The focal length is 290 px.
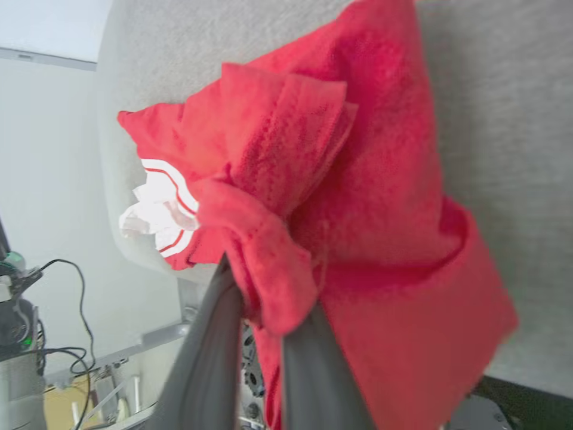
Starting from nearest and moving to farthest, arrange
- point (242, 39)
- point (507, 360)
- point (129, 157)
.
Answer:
point (507, 360) < point (242, 39) < point (129, 157)

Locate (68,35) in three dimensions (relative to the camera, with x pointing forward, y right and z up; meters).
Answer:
(0.765, -0.631, 0.525)

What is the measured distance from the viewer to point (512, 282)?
0.385 feet

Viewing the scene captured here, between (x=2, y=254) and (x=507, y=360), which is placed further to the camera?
(x=2, y=254)

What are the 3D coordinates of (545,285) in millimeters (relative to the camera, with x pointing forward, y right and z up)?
(110, 93, -25)

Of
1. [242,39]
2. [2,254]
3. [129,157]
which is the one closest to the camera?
[242,39]

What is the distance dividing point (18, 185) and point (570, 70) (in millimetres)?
1019

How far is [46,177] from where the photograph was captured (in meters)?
0.751

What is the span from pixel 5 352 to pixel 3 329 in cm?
2.6

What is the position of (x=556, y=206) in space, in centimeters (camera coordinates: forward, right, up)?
(10.4, 9.1, 0.3)

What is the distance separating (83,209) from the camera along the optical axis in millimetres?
814

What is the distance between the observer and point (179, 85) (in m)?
0.274

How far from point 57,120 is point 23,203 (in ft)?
0.828

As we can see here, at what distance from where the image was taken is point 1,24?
67.2cm

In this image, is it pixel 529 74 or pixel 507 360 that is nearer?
pixel 529 74

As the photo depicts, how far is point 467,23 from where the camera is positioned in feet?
0.357

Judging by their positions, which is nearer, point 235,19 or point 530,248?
point 530,248

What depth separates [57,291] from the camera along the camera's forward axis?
2.520ft

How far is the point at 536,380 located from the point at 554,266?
0.151ft

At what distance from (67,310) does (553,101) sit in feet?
3.462

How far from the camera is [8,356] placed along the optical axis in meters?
0.289

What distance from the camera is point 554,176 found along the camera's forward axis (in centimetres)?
10.2
